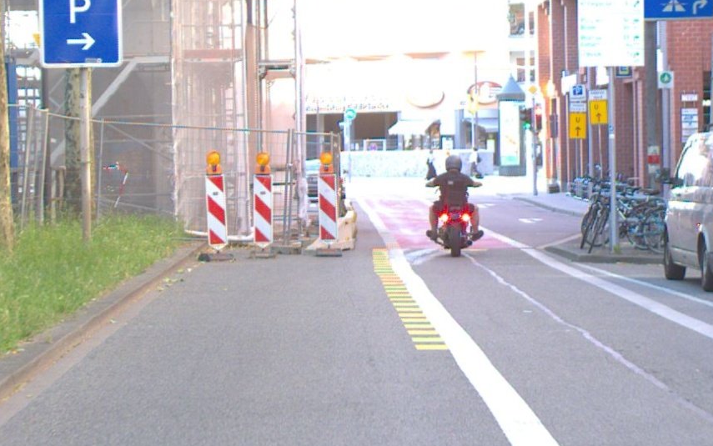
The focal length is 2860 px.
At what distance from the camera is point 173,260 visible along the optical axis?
120 ft

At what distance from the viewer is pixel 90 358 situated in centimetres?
2159

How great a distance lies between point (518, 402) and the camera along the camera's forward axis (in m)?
18.1

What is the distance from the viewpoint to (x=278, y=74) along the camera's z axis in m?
59.7

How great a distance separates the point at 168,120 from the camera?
58310 millimetres

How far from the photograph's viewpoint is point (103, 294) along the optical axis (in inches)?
1049

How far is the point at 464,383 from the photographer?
64.4 ft

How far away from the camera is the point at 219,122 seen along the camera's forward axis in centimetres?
4867
